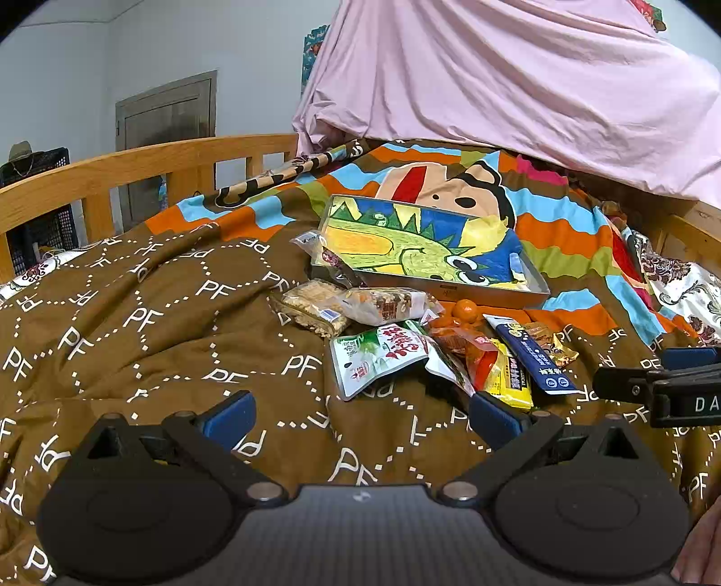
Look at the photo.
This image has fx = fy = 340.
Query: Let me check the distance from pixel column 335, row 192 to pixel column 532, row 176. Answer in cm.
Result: About 48 centimetres.
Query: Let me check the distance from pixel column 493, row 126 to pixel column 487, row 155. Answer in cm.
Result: About 13 centimetres.
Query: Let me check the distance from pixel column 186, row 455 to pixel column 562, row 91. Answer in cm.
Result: About 98 centimetres.
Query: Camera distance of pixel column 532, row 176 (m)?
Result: It's about 0.69 metres away.
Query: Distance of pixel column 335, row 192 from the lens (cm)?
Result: 64 centimetres, roughly.
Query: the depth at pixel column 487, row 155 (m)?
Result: Pixel column 487, row 155 sits about 0.71 metres away.
